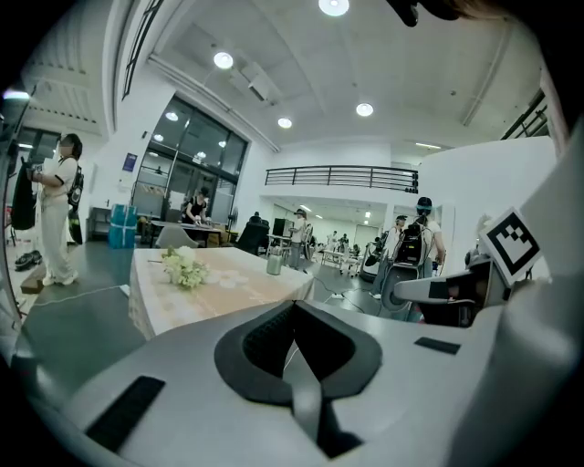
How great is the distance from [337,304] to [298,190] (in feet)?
14.219

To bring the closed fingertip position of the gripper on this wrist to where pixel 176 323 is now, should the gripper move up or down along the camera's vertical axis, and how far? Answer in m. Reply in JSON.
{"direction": "down", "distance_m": 0.141}

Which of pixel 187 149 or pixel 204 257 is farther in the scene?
pixel 187 149

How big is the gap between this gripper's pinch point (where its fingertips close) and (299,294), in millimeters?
523

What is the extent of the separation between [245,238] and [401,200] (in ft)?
14.623

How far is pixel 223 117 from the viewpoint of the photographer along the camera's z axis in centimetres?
362.3

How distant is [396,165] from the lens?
15.119 feet

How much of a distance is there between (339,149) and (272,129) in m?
2.918

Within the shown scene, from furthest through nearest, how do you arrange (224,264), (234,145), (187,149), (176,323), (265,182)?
(265,182) > (234,145) > (187,149) > (224,264) > (176,323)

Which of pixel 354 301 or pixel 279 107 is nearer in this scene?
pixel 354 301

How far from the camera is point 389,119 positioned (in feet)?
10.307

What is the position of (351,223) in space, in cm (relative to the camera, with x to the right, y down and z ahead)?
(279.2, -43.8, 614.1)

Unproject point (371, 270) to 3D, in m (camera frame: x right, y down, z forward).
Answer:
(2.081, 0.976, 3.240)

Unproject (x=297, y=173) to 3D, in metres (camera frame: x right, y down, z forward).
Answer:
(0.197, -2.457, 5.397)

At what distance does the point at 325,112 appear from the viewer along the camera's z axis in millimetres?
3788

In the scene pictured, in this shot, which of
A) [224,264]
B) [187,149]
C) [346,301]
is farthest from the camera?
[187,149]

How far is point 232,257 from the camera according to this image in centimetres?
79.4

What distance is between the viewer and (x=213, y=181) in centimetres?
431.6

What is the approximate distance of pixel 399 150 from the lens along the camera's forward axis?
4060 mm

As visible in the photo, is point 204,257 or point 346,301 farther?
point 346,301

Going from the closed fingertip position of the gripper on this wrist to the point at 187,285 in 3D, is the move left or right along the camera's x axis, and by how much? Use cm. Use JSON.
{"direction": "left", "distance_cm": 34.1}

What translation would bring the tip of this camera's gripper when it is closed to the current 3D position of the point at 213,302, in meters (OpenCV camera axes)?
(-0.230, 0.141, 0.221)

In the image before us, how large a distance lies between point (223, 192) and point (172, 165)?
6.574ft

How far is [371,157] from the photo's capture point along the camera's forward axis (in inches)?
160.85

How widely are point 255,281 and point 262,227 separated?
4.598ft

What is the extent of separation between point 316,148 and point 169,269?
20.099ft

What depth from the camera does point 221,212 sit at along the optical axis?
4815 mm
